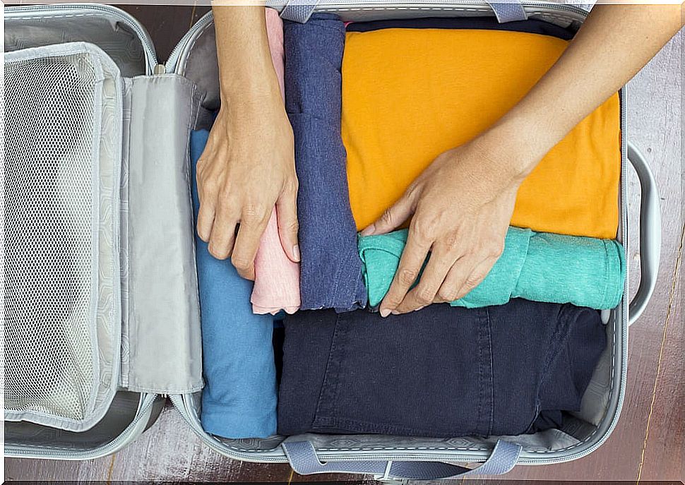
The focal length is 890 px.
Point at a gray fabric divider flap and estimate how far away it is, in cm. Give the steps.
Location: (162, 238)
Edge pixels: (159, 77), (164, 390)
Size in pixels = √((164 − 159)² + (390 − 77)²) = 313 px
Actual size ≈ 31.5 cm
Depth = focal length × actual size / size in pixels = 890 × 31.5 / 313 = 89.6 cm
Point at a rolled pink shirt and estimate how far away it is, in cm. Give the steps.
Location: (271, 249)
Edge pixels: (273, 10), (275, 313)
Size in pixels = √((275 − 273)² + (313 − 10)²) = 303 px
Actual size ≈ 29.0 cm
Depth = focal length × actual size / size in pixels = 890 × 29.0 / 303 = 85.2 cm
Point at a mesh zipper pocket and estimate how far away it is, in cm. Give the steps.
Location: (63, 235)
Edge pixels: (60, 427), (63, 46)
Size in pixels = √((63 − 60)² + (427 − 46)²) = 381 px
Actual size ≈ 37.9 cm
Depth = focal length × actual size / size in pixels = 890 × 37.9 / 381 = 88.5 cm
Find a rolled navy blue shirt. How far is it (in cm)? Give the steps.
Location: (321, 166)
Edge pixels: (311, 18), (334, 308)
Size in pixels = √((334 − 311)² + (308 − 18)²) = 291 px
Actual size ≈ 28.1 cm
Depth = focal length × actual size / size in pixels = 890 × 28.1 / 291 = 85.9 cm
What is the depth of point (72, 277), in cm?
87.4
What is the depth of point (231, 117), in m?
0.823
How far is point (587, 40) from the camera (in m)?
0.818
